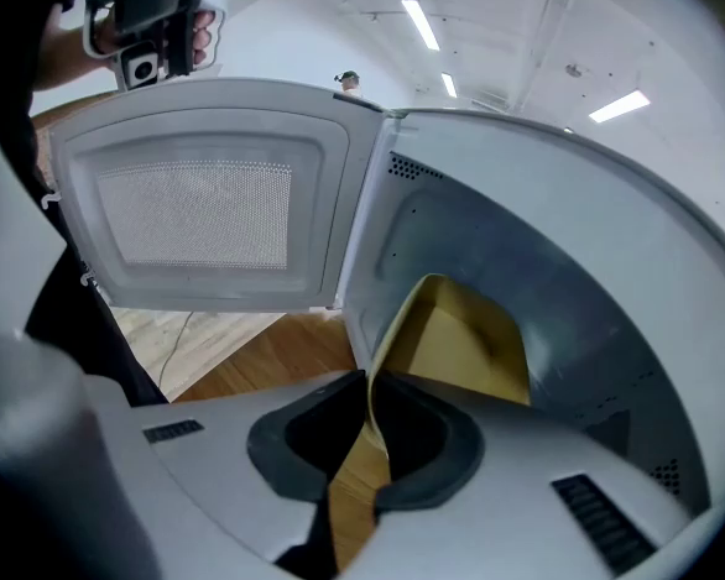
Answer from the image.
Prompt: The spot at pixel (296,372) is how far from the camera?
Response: roughly 0.208 meters

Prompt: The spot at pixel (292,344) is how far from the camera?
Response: roughly 0.230 meters

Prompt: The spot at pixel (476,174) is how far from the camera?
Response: roughly 0.068 meters

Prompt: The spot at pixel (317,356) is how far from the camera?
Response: roughly 0.228 meters

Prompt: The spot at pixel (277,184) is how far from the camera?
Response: roughly 0.131 meters

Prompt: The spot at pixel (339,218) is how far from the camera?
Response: roughly 0.172 meters

